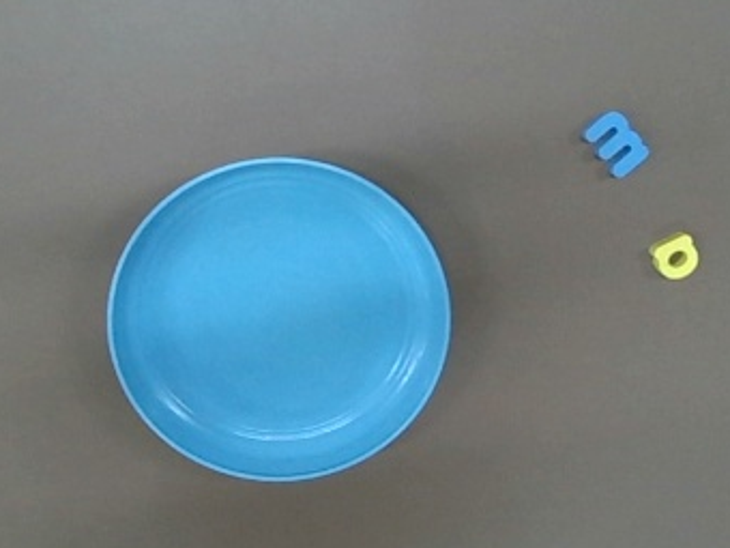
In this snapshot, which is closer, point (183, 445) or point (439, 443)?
point (183, 445)

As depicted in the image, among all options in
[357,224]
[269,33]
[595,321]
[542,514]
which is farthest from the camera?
[542,514]

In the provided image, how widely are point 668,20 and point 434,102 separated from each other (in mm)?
139

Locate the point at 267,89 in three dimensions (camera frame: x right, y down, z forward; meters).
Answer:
(-0.055, -0.103, 0.462)

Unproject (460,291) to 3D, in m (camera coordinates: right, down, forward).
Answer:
(0.057, 0.010, 0.509)

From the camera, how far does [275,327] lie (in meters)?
0.50

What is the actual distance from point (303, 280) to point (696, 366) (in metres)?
0.26

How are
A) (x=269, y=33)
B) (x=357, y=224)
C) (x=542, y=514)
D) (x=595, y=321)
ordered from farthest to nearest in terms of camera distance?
(x=542, y=514)
(x=595, y=321)
(x=357, y=224)
(x=269, y=33)

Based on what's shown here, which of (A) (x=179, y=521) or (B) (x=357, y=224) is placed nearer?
(B) (x=357, y=224)

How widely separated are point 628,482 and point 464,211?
217 millimetres

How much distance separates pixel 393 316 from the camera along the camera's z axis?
1.644 feet

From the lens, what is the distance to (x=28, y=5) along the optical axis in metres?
0.43

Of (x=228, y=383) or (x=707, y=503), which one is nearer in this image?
(x=228, y=383)

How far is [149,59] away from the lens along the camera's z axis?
45.0cm

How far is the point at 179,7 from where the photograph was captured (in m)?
0.45

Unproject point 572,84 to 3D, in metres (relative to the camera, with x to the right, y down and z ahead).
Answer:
(0.117, -0.108, 0.482)

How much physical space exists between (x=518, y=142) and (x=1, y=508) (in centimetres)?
39.1

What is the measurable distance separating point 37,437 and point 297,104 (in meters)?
0.26

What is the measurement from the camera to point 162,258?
473 mm

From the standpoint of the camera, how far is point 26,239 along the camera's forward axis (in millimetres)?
469

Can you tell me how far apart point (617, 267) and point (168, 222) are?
27.0cm

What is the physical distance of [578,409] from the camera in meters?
0.54

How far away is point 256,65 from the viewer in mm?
458
